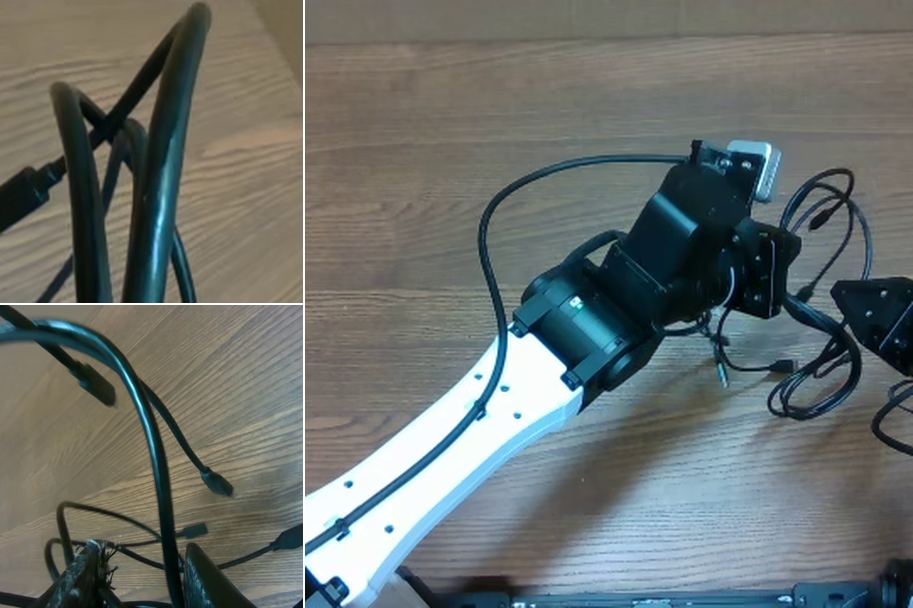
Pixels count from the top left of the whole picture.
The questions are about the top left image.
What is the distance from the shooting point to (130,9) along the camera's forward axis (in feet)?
2.043

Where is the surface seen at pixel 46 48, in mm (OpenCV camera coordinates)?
(-94, -90, 521)

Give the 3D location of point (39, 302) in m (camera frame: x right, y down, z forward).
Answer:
(-0.080, 0.107, 0.399)

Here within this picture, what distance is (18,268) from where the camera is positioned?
1.317 ft

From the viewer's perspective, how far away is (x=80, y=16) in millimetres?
568

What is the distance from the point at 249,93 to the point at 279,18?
144 mm

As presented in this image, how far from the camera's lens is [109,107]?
1.756 feet

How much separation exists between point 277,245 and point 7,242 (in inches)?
11.99

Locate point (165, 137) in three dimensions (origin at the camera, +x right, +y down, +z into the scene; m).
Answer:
(0.002, -0.002, 0.092)

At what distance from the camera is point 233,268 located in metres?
0.541

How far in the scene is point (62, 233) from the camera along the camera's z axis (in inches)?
17.31

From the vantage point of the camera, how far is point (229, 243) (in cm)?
55.3

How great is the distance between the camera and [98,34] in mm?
574

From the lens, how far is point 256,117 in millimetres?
679
